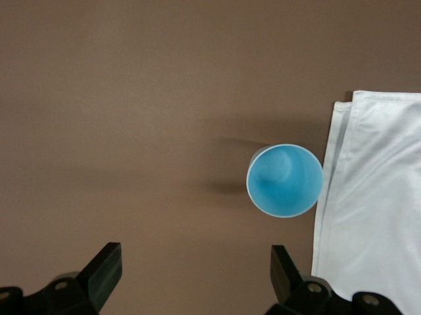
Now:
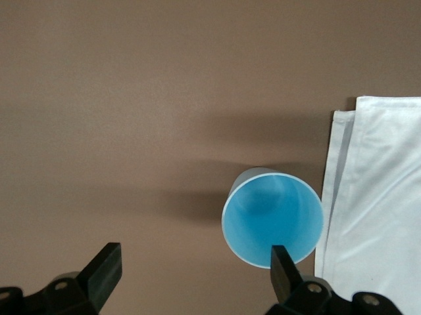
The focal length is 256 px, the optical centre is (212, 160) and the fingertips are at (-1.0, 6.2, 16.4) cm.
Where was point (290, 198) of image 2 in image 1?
[297, 170]
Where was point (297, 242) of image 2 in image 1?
[302, 200]
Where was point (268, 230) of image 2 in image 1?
[279, 195]
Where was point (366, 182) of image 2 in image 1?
[359, 160]
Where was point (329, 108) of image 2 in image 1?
[330, 99]
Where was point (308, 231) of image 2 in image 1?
[311, 192]
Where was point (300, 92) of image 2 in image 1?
[308, 86]
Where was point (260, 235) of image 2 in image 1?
[273, 198]
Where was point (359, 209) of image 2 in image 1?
[352, 182]
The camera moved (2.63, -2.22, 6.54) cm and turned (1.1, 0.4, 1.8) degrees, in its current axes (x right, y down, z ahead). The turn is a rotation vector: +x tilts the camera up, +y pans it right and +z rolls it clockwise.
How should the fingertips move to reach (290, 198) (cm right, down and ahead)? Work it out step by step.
Same point in image 1: (297, 170)
Lens distortion: small
With the camera's turn undone = (297, 170) rotated by (-1.1, -0.4, -1.8) degrees = (295, 172)
Disparity in y = 172 − 198 = -26 px
Pixels from centre = 172 − 160 = 12 px
Depth = (focal length × move down − pixels from centre × move ahead) ÷ disparity = (256 × (-2.22) − 12 × 6.54) ÷ (-26) = (-568.32 − 78.48) ÷ (-26) = -646.8 ÷ (-26) = 24.9 cm
Right of the camera = (x − centre x) × depth ÷ focal length = (290 − 212) × 24.9 ÷ 256 = 7.6 cm
Down from the camera = (y − centre y) × depth ÷ focal length = (198 − 160) × 24.9 ÷ 256 = 3.7 cm
Offset = (right, down, depth) − fingertips = (7.6, 3.7, 24.9) − (-1.0, 6.2, 16.4) = (8.6, -2.5, 8.5) cm
Between the fingers? no
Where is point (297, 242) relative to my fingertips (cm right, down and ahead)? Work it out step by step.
Same point in image 1: (302, 200)
Lens distortion: small
With the camera's turn undone = (302, 200) rotated by (-1.1, -0.4, -1.8) degrees = (302, 202)
Disparity in y = 202 − 242 = -40 px
Pixels from centre = 202 − 160 = 42 px
Depth = (focal length × move down − pixels from centre × move ahead) ÷ disparity = (256 × (-2.22) − 42 × 6.54) ÷ (-40) = (-568.32 − 274.68) ÷ (-40) = -843 ÷ (-40) = 21.1 cm
Right of the camera = (x − centre x) × depth ÷ focal length = (297 − 212) × 21.1 ÷ 256 = 7.0 cm
Down from the camera = (y − centre y) × depth ÷ focal length = (242 − 160) × 21.1 ÷ 256 = 6.8 cm
Offset = (right, down, depth) − fingertips = (7.0, 6.8, 21.1) − (-1.0, 6.2, 16.4) = (8.0, 0.6, 4.7) cm
Between the fingers? no
